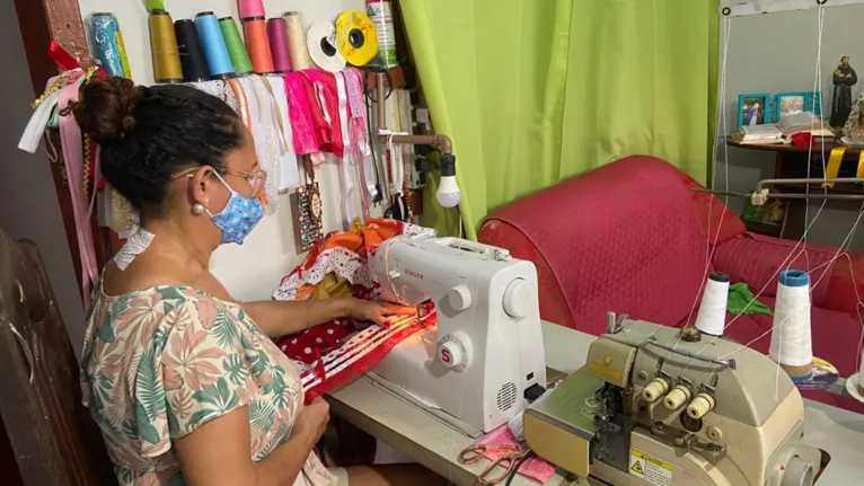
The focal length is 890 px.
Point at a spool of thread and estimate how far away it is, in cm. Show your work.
Position in the image: (793, 326)
Endpoints: (791, 270), (794, 381)
Apparent size = √((794 − 791)² + (381 − 270)²) = 111 px
Real size ≈ 19.5 cm
Depth = focal length × real size ÷ apparent size = 890 × 19.5 ÷ 111 = 156.4 cm
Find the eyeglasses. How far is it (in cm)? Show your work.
Position in the image: (249, 178)
Endpoints: (174, 176), (265, 184)
Apparent size = √((265 − 174)² + (184 − 176)²) = 91 px
Real size ≈ 15.2 cm
Depth = focal length × real size ÷ apparent size = 890 × 15.2 ÷ 91 = 148.7 cm
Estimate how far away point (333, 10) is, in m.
2.00
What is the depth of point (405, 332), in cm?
171.0
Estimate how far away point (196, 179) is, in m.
1.38
